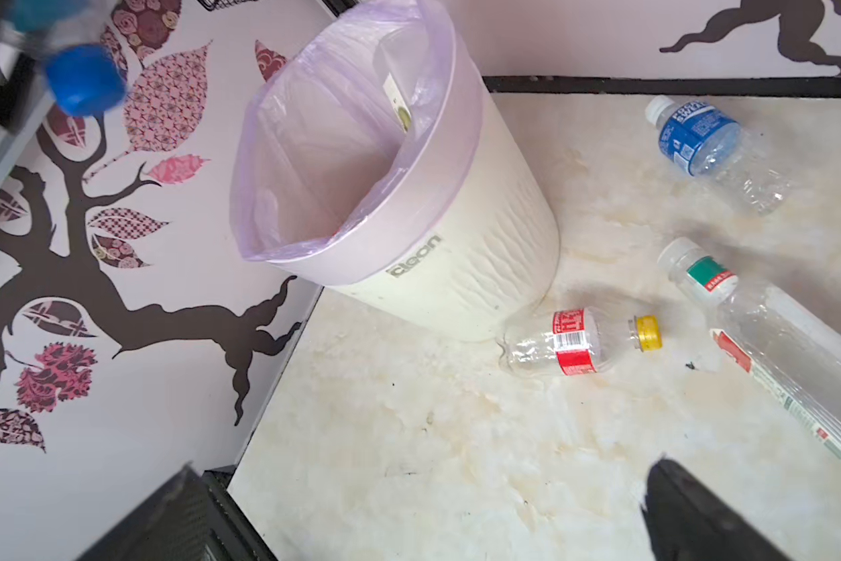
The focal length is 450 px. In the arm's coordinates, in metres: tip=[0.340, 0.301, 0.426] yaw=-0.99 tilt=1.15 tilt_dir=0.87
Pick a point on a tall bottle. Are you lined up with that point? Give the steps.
Tall bottle: pixel (790, 349)
Spot straight below the gripper: (681, 537)
Gap right in the image ≈ 0.126 m
Gap up in the image ≈ 0.127 m
Image right, in the arm's axes = (cos(yaw), sin(yaw)) = (cos(-0.99), sin(-0.99)) = (0.549, -0.836)
Image up, in the arm's axes = (-sin(yaw), cos(yaw)) = (0.836, 0.549)
Move = gap right × image right + gap up × image up = 0.126 × (0.549, -0.836) + 0.127 × (0.836, 0.549) = (0.175, -0.036) m
Goal = tip + move = (0.340, 0.301) + (0.175, -0.036) = (0.515, 0.265) m
Length of the move = √(0.175² + (-0.036)²) = 0.179 m
Lined up (within 0.02 m)? 0.179 ≥ 0.02, so no
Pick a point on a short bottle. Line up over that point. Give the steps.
Short bottle: pixel (572, 342)
Spot straight below the gripper: (681, 537)
Gap right in the image ≈ -0.045 m
Gap up in the image ≈ 0.150 m
Image right, in the arm's axes = (cos(yaw), sin(yaw)) = (cos(-0.99), sin(-0.99)) = (0.549, -0.836)
Image up, in the arm's axes = (-sin(yaw), cos(yaw)) = (0.836, 0.549)
Move = gap right × image right + gap up × image up = -0.045 × (0.549, -0.836) + 0.150 × (0.836, 0.549) = (0.101, 0.120) m
Goal = tip + move = (0.340, 0.301) + (0.101, 0.120) = (0.441, 0.421) m
Length of the move = √(0.101² + 0.120²) = 0.157 m
Already lined up (within 0.02 m)? 0.157 ≥ 0.02, so no
